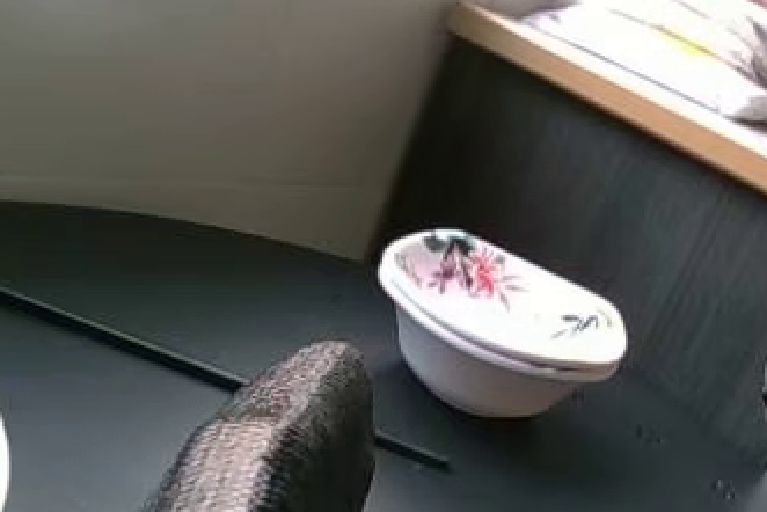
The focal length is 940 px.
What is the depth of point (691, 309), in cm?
64.4
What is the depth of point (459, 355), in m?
0.454
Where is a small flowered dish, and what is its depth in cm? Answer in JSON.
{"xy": [480, 290], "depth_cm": 56.3}
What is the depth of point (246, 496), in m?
0.067
